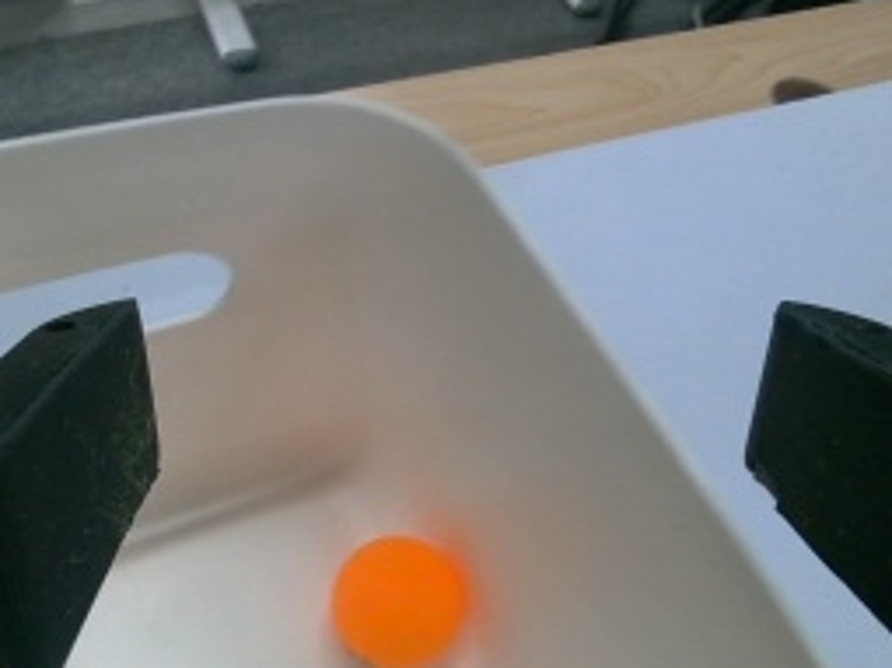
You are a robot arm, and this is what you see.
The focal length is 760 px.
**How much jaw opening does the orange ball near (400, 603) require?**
40 millimetres

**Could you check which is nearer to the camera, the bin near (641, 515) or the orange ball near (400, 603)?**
The bin

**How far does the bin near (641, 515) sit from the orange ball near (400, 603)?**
112 millimetres

